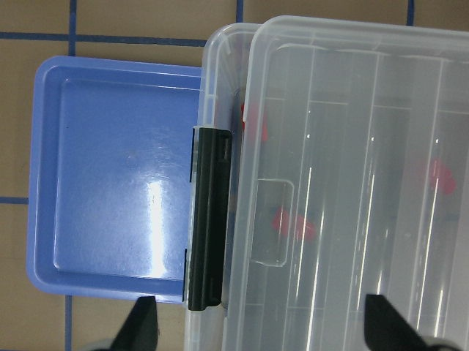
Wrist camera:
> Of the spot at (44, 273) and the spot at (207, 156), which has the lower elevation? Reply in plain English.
The one that's lower is the spot at (44, 273).
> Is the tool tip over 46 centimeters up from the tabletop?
nope
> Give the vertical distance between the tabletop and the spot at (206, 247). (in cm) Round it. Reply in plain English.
Measured up from the tabletop, the spot at (206, 247) is at 18 centimeters.
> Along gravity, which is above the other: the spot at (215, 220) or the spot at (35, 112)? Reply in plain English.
The one that's higher is the spot at (215, 220).
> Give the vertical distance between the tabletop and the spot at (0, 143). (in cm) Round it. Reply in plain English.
Relative to the tabletop, the height of the spot at (0, 143) is 0 centimeters.
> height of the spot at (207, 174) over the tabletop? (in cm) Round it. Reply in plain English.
Relative to the tabletop, the height of the spot at (207, 174) is 17 centimeters.
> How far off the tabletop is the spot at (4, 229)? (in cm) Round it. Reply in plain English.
Relative to the tabletop, the height of the spot at (4, 229) is 0 centimeters.
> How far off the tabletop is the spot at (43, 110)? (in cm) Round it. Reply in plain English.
The spot at (43, 110) is 2 centimeters above the tabletop.
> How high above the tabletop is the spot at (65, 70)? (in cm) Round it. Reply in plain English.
The spot at (65, 70) is 2 centimeters above the tabletop.
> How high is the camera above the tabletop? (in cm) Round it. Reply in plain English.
The camera is 49 centimeters above the tabletop.
